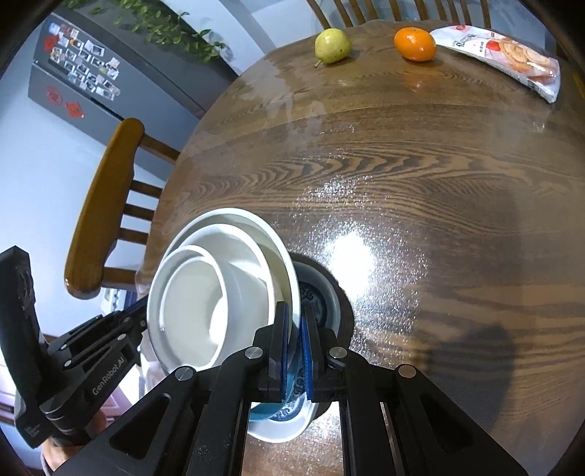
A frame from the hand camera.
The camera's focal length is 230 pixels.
Of point (112, 355) and point (458, 364), the one nearer the lens is point (112, 355).
Point (430, 325) is at a depth of 5.1 in.
The picture puts point (310, 62) at a depth of 11.5 in.
